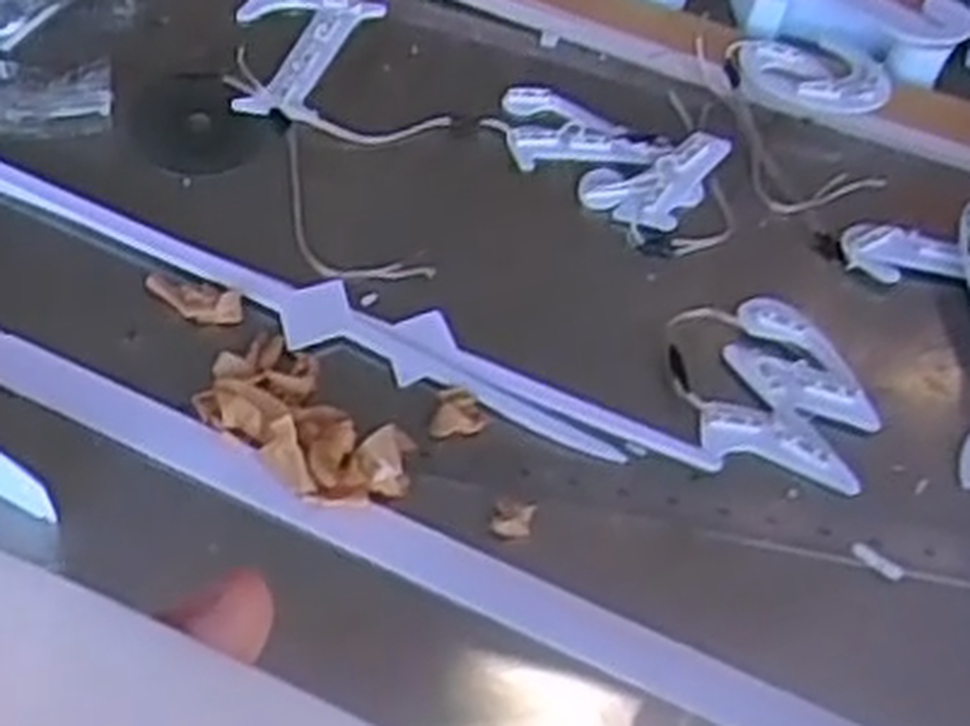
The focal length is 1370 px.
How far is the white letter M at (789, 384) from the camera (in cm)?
72.8
